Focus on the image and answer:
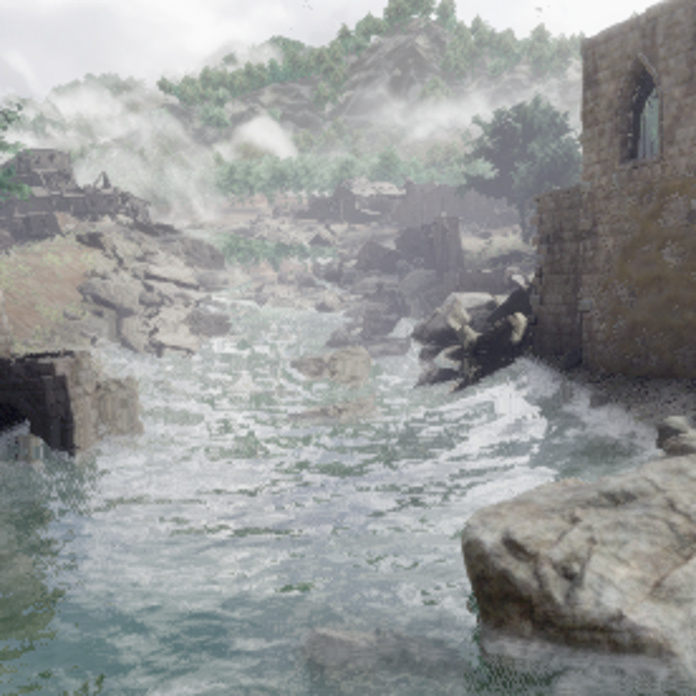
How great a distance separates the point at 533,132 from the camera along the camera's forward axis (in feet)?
258

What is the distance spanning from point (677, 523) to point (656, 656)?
284 centimetres

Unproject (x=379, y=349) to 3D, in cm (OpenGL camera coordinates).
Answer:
(180, -43, -5006)

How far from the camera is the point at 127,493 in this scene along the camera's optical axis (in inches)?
994

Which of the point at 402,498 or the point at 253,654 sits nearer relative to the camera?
the point at 253,654

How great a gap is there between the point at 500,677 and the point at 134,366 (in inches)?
1352

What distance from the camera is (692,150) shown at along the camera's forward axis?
26355 mm

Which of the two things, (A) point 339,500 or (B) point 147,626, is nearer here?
(B) point 147,626

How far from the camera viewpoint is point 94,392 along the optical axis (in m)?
31.2

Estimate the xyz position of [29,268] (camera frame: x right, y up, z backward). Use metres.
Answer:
(-24.19, 5.60, -61.47)

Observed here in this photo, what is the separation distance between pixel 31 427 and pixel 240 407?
9.15 metres

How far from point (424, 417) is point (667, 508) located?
60.0 feet

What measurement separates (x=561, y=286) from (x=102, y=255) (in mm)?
48928

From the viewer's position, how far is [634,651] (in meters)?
11.6

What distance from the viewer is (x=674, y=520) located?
13.8 metres

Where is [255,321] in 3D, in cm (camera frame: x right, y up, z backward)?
(-753, 167, -6567)

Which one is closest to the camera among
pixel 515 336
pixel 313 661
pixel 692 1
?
pixel 313 661

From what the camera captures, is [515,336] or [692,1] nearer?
[692,1]

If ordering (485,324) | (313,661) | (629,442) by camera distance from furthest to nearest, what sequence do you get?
(485,324) → (629,442) → (313,661)

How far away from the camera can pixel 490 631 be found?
12.7 m

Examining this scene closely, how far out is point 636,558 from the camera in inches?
508

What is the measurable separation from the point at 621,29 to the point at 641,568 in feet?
70.6

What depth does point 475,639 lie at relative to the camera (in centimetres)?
1550
